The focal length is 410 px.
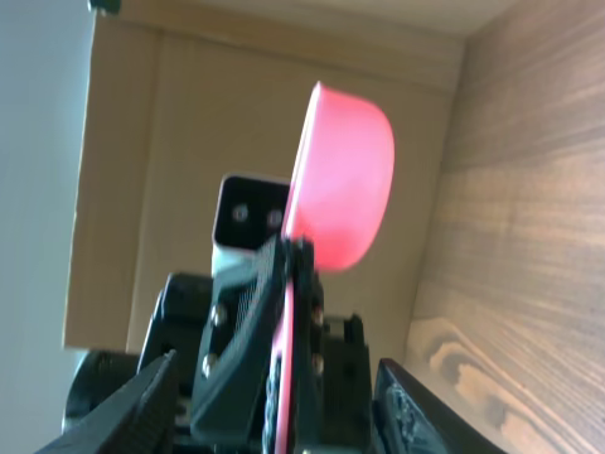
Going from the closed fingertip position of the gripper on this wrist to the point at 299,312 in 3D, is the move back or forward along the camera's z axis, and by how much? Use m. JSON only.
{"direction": "forward", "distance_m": 0.026}

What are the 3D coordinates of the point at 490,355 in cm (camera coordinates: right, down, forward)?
(27.8, 18.9, 62.0)

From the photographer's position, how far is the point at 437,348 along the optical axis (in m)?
0.773

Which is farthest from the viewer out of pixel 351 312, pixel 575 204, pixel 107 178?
pixel 351 312

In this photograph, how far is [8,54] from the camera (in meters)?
2.154

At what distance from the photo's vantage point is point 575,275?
49.2 cm

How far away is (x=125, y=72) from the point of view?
78.6 cm

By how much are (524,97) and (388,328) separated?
526 millimetres

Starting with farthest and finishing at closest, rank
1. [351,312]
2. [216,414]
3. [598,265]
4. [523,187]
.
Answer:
[351,312]
[523,187]
[598,265]
[216,414]

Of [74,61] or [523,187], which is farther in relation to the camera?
[74,61]

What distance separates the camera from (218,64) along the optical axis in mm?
804

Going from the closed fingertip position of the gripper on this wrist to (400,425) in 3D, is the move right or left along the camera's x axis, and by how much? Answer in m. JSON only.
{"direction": "right", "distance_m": 0.024}

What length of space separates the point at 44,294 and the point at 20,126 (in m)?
0.991

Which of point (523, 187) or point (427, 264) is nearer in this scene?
point (523, 187)

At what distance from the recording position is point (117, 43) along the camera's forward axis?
2.540 feet

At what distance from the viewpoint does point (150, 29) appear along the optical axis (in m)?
0.778

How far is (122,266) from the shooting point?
845 mm

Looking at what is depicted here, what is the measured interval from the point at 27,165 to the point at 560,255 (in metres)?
2.599

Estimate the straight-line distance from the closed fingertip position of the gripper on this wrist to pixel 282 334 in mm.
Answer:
25

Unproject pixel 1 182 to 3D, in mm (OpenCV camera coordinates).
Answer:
(-1740, -259, 2239)

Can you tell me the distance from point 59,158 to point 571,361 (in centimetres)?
252.6

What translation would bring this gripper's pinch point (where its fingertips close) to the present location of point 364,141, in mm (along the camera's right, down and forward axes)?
(28, -64, 50)

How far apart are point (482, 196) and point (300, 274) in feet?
2.192

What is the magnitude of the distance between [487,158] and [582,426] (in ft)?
1.381

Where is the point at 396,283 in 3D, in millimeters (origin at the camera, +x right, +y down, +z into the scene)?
(202, 122, 901)

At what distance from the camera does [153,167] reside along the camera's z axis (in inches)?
32.36
